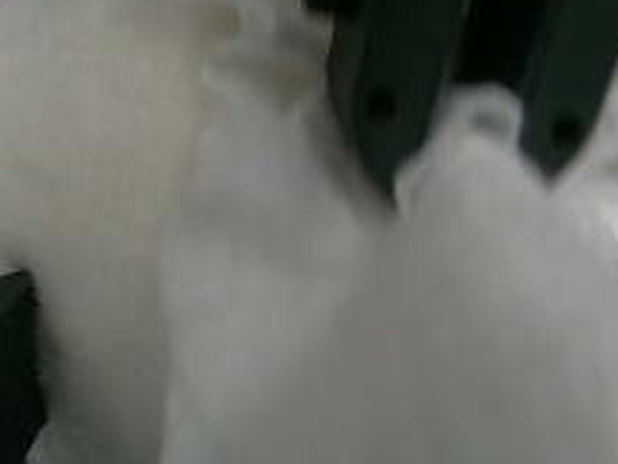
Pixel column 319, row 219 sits 7 cm from the camera.
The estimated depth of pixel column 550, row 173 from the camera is 7 cm.
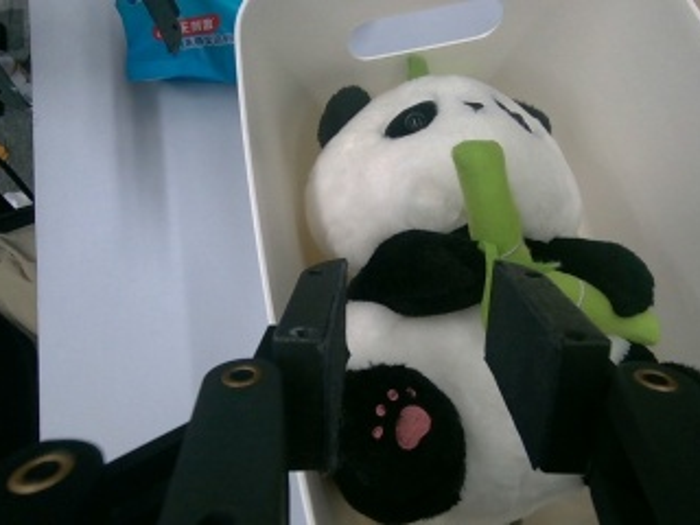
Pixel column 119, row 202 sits 34 cm from the camera.
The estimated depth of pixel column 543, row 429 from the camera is 7 cm.
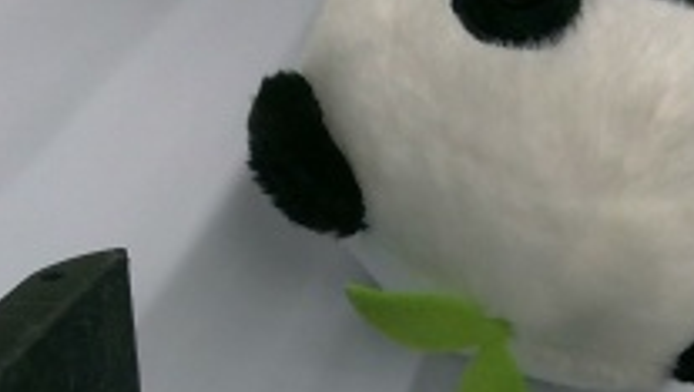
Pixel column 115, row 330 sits 9 cm from the camera.
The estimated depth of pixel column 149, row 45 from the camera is 26 cm.
